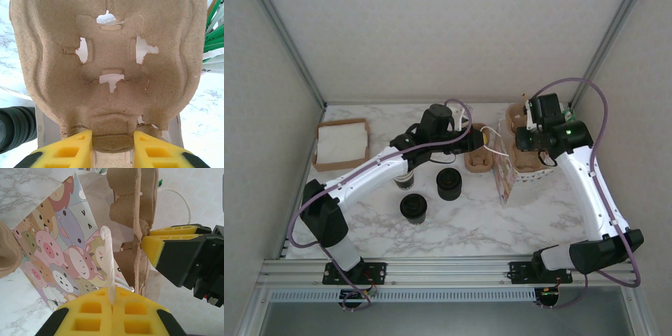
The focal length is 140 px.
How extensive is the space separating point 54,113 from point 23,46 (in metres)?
0.04

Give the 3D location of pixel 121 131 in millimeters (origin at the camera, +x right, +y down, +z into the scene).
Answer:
(6, 31, 92)

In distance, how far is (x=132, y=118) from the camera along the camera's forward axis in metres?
0.09

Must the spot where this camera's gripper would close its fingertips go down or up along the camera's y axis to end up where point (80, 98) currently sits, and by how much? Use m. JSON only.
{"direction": "up", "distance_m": 0.027}

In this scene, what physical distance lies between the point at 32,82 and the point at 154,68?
0.08 m

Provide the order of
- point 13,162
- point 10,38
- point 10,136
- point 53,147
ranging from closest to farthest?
point 53,147
point 10,136
point 13,162
point 10,38

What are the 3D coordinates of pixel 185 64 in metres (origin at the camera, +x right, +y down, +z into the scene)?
(0.044, -0.012, 0.082)

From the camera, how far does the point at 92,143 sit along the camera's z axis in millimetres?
86

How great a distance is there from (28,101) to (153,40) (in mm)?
398

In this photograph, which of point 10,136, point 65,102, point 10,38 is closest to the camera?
point 65,102

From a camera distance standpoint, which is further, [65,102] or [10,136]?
[10,136]

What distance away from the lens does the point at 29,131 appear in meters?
0.30

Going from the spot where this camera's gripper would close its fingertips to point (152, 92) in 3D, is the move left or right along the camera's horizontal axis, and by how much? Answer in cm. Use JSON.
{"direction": "right", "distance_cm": 2.8}

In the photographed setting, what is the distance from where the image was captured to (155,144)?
0.236 feet

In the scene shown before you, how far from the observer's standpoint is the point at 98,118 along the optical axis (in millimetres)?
92

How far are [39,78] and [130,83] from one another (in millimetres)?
62

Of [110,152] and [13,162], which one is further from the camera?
[13,162]

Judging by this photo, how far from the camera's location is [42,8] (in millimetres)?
73

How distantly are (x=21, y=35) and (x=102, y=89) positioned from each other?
0.06 metres

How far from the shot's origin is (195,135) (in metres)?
0.36

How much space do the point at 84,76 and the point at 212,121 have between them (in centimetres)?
40.7

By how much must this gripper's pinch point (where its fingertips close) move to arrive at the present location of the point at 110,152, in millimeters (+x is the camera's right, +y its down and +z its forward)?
(-1, 9, -1)

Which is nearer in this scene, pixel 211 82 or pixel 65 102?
pixel 65 102

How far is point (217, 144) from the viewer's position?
35.6 centimetres

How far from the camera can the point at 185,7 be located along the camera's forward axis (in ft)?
0.24

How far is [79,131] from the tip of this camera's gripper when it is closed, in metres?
0.02

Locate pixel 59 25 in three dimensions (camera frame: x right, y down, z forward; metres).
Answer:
(-0.032, -0.036, 0.082)
